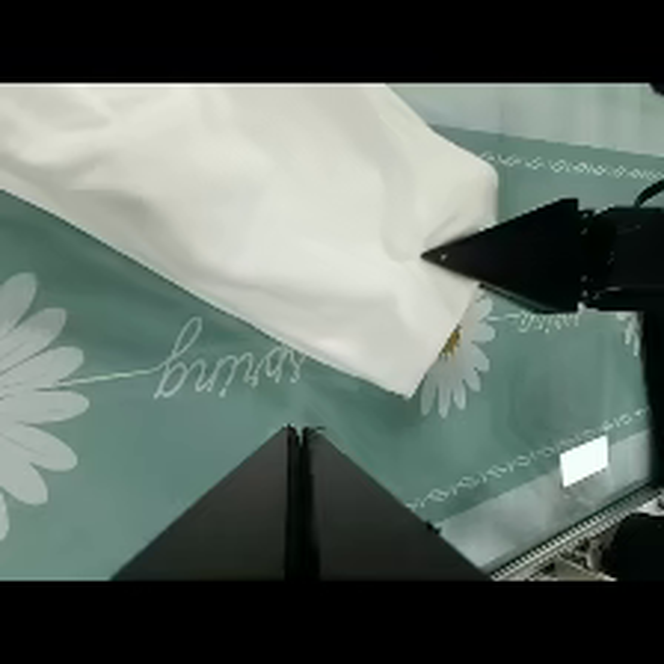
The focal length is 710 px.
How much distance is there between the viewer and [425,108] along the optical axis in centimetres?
45.2

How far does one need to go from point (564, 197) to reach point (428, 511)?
279mm

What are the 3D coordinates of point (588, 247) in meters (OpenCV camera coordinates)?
(0.133, -0.046, 0.340)

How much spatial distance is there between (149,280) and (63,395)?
0.214 feet

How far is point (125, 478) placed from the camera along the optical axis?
0.32m

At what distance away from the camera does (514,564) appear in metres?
0.53

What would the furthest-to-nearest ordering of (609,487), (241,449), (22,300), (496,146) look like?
(609,487) > (496,146) > (241,449) > (22,300)

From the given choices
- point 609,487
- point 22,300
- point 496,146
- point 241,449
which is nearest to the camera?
point 22,300

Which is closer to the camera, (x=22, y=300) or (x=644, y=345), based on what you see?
(x=22, y=300)

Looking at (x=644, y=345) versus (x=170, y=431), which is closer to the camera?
(x=170, y=431)

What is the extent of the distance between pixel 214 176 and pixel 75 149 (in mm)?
63

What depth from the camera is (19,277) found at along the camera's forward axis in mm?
288

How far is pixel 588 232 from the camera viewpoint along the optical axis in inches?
13.43

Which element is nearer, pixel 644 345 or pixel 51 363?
pixel 51 363

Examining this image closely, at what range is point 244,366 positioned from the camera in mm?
363

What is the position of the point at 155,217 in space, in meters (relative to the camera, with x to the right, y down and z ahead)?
(-0.068, -0.056, 0.315)

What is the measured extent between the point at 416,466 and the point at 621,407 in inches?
11.26

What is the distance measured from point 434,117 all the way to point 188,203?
0.21 metres

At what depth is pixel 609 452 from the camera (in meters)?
0.63

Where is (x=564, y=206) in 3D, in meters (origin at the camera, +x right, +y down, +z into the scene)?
(0.121, -0.065, 0.337)

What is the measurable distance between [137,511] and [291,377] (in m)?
0.11

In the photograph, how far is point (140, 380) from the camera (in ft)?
1.07

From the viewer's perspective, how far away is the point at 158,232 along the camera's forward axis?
0.32 m
